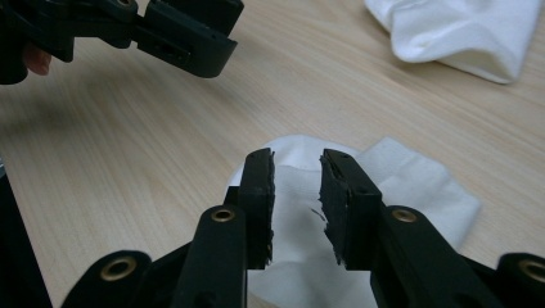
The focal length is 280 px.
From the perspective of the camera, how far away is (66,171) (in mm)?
168

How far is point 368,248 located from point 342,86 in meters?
0.120

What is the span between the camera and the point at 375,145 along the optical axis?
14.3 cm

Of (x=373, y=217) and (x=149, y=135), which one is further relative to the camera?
(x=149, y=135)

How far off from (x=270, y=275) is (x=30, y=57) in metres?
0.167

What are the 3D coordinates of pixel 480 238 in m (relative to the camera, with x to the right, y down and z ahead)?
(0.091, 0.037, 0.121)

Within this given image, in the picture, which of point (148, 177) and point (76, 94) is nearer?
point (148, 177)

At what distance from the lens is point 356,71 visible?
0.581ft

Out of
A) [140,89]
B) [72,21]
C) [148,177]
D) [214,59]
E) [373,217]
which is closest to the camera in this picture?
[373,217]

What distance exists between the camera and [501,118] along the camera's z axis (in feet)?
0.486

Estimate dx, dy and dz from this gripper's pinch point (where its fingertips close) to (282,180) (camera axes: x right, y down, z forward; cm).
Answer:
(-0.4, 0.6, 1.5)

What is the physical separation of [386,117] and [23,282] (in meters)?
0.210

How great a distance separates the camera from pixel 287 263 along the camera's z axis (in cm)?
12.3

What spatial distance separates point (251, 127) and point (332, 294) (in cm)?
9.8

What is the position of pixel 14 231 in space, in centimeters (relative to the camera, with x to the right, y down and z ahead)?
(-14.7, 4.5, 15.8)

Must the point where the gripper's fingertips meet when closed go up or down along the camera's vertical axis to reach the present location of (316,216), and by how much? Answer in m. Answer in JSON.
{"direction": "down", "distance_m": 0.020}

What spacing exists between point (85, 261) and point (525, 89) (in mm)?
252

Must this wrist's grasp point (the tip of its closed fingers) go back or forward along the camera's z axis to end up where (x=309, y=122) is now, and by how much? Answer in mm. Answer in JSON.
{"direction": "forward", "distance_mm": 50}

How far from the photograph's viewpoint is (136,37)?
118 millimetres

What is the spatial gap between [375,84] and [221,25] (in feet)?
0.321

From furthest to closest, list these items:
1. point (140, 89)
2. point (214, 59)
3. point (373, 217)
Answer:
point (140, 89), point (214, 59), point (373, 217)

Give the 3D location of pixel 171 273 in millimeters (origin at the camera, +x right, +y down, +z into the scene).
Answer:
(-22, 27, 62)

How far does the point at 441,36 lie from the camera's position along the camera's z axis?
0.536 ft

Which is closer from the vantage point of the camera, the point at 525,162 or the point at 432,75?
the point at 525,162

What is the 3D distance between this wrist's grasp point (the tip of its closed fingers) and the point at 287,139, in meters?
0.045

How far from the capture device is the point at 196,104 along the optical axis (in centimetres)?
18.1

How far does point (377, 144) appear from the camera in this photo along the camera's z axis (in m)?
0.144
